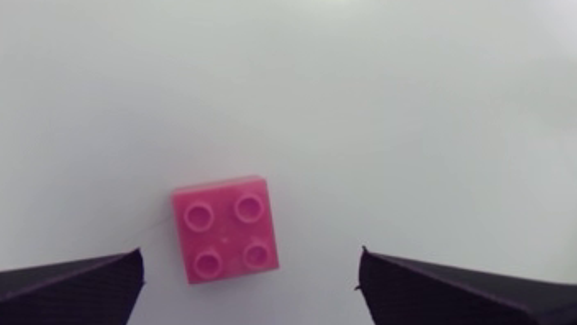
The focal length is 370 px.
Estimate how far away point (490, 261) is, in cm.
16.0
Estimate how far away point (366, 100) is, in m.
0.14
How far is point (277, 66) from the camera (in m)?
0.14
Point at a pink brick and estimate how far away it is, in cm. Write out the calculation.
Position in the image: (223, 214)
Edge pixels: (217, 183), (234, 277)
Apparent size = √((234 − 217)² + (277 − 183)²) = 96 px
Actual size ≈ 3.2 cm
Distance = focal length × actual size / apparent size = 370 × 3.2 / 96 = 12.3 cm
